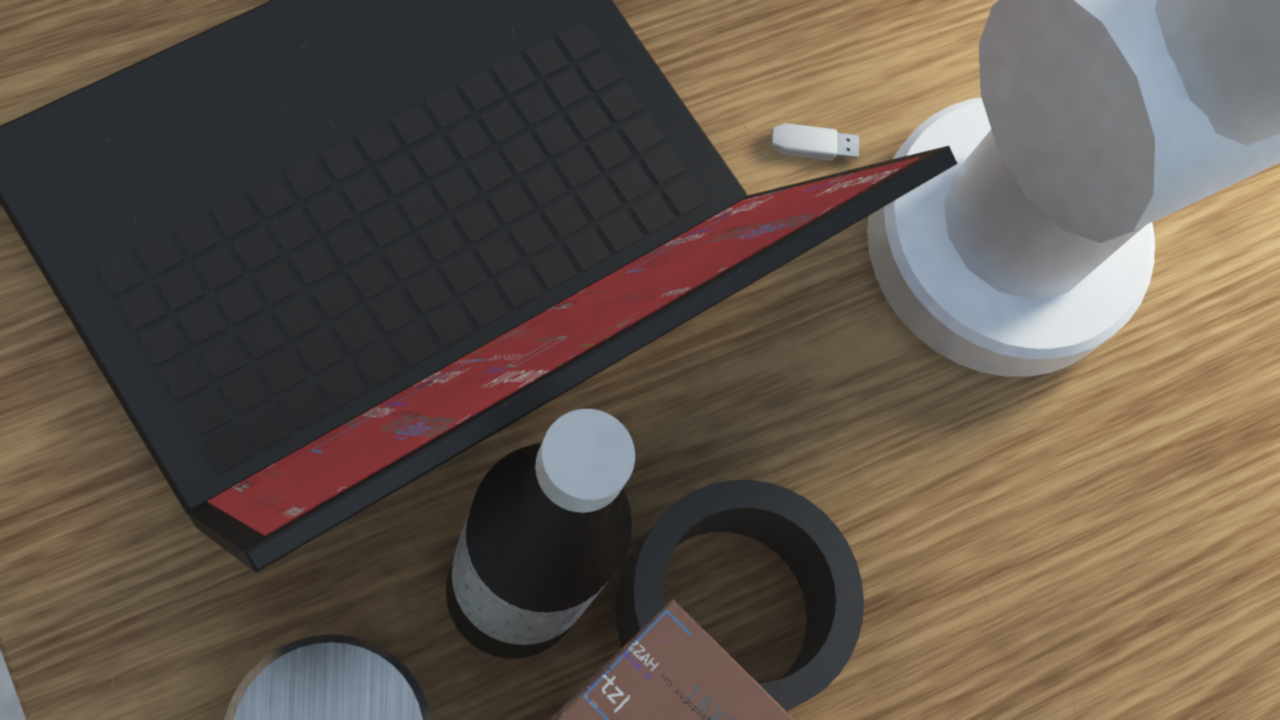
Distance of the laptop located at <385, 238> from the lens? Measure in m. A rough figure will do.
Answer: 0.78 m
Distance of the plug located at <814, 142> from the lens? Measure in m. A rough figure will do.
Answer: 0.84 m
Distance of the bottle located at <543, 536> from the lens? Measure in m. A rough figure will do.
Answer: 0.58 m
Distance of pixel <985, 191> from the lens? Measure in m. A rough figure will do.
Answer: 0.76 m
Distance of pixel <871, 150> from the lens? Measure in m. A rough figure will do.
Answer: 0.85 m
Distance of pixel <379, 357> from the lens? Measure in m. A rough figure will do.
Answer: 0.76 m
Does the gap between the lens and pixel <381, 419> exceed 2 m?
Answer: No
